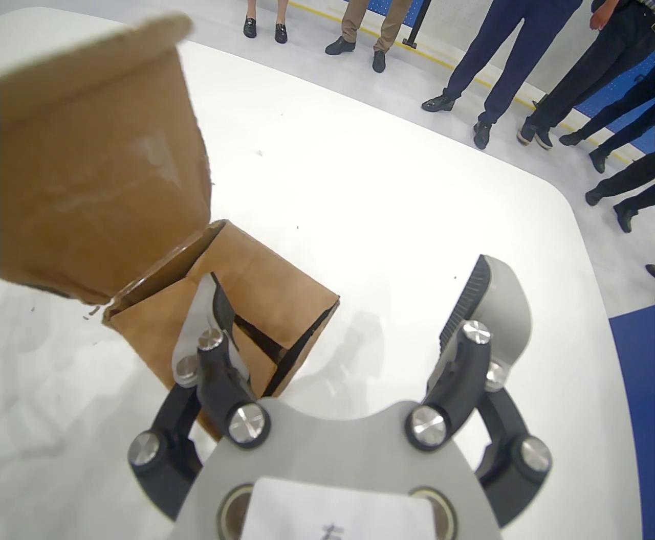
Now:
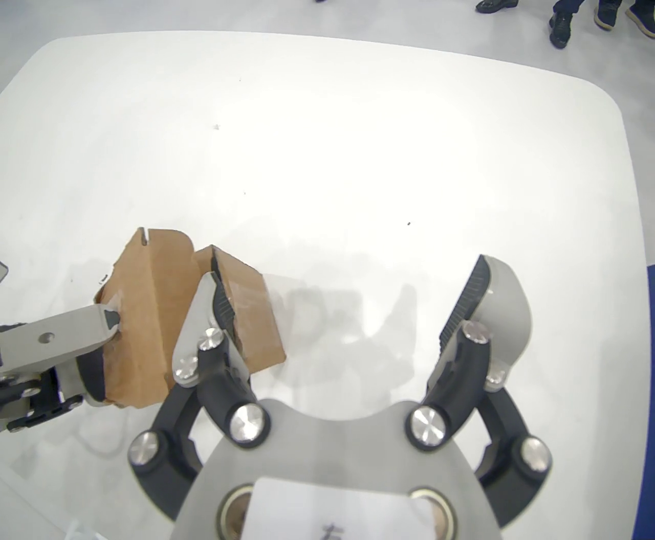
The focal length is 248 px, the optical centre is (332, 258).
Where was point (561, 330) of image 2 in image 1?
[574, 376]
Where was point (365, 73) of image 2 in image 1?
[397, 141]
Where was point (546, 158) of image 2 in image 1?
[536, 237]
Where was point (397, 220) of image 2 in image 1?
[445, 274]
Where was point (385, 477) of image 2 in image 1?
on the gripper
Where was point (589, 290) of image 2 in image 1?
[583, 343]
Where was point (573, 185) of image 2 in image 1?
[557, 260]
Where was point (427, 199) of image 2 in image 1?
[464, 258]
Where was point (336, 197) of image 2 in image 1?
[390, 245]
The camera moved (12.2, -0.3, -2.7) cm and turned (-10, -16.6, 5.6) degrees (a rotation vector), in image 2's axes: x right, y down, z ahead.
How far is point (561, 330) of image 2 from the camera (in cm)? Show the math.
Same point in image 1: (574, 376)
Lens distortion: too large to triangulate
Depth by eye ≈ 19.8 cm
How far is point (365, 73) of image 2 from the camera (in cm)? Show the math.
Same point in image 1: (397, 141)
Lens distortion: small
Corrected for the turn = (397, 141) rotated by (10, 16.6, -5.6) degrees = (479, 50)
Disparity in x = 479 − 365 = 114 px
Pixels from centre = 479 − 332 = 147 px
Depth = (focal length × move right − pixels from centre × move ahead) / disparity = (248 × 12.2 − 147 × (-2.7)) / 114 = (3025.6 − (-396.9)) / 114 = 3422.5 / 114 = 30.0 cm
